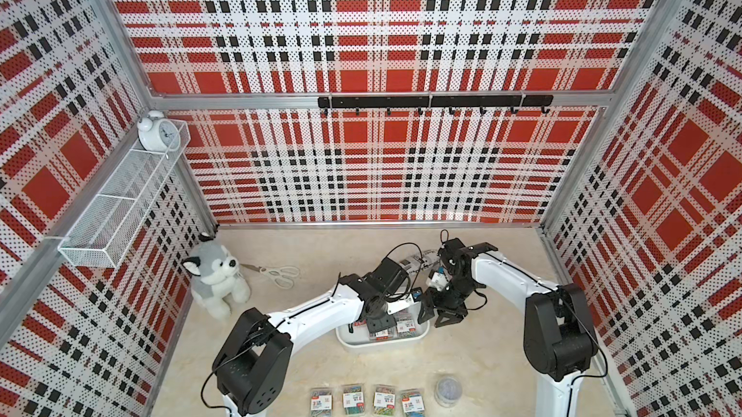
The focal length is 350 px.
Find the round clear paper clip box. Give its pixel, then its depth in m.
(448, 388), 0.846 m
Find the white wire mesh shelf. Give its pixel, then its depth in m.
(102, 234), 0.698 m
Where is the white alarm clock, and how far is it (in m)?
(156, 132), 0.810 m
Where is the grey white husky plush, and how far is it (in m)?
(218, 284), 0.936 m
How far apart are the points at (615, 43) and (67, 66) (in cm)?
117.8
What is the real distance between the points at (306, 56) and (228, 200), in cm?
55.9
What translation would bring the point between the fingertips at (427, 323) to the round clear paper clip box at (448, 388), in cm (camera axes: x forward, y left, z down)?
-8.6, -3.7, 14.0
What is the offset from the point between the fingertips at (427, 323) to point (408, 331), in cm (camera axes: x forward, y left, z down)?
1.4, 4.7, 2.4
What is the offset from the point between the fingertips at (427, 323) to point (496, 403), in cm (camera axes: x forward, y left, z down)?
-7.1, -15.6, 18.2
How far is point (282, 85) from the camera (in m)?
0.903
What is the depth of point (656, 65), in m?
0.816
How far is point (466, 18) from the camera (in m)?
0.789
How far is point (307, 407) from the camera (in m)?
0.838
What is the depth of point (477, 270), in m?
0.709
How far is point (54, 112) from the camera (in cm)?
65.0
